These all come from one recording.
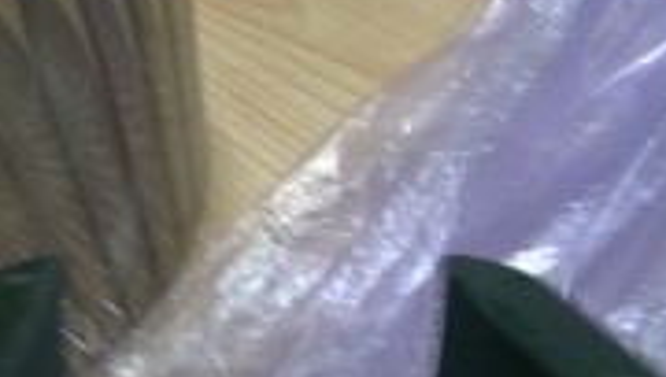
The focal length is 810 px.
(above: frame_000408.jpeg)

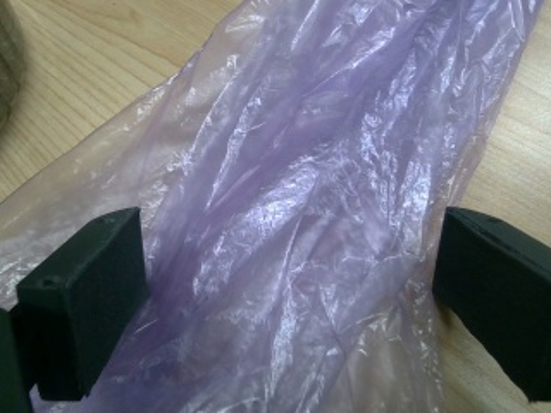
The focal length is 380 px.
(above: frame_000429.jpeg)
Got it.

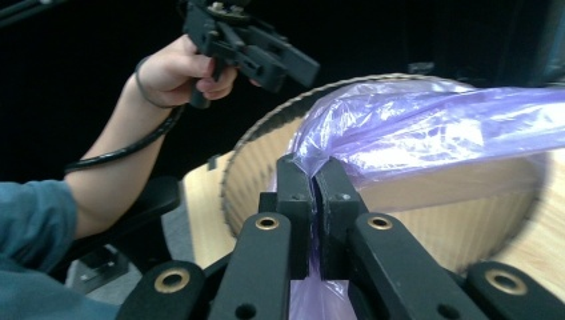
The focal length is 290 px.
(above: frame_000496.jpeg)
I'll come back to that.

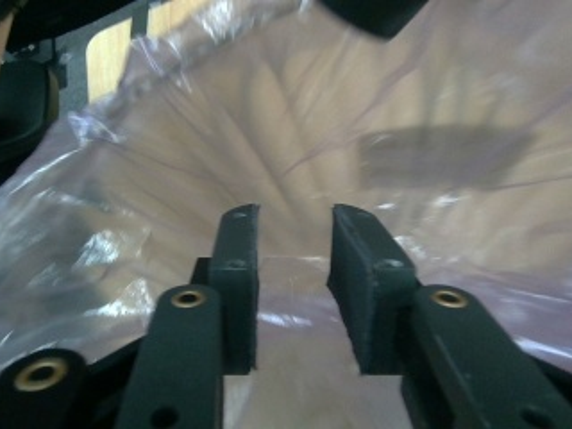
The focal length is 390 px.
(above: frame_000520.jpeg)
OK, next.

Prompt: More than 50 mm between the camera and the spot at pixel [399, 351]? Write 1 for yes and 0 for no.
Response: 1

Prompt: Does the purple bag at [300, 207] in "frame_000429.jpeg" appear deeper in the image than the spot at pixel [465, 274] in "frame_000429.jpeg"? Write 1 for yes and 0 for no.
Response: 1

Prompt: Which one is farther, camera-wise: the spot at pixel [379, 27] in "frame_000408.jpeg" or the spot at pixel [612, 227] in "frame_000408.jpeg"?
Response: the spot at pixel [379, 27] in "frame_000408.jpeg"

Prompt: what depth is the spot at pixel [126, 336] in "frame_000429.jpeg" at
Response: 81 mm

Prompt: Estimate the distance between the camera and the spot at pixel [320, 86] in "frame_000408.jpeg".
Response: 224 mm

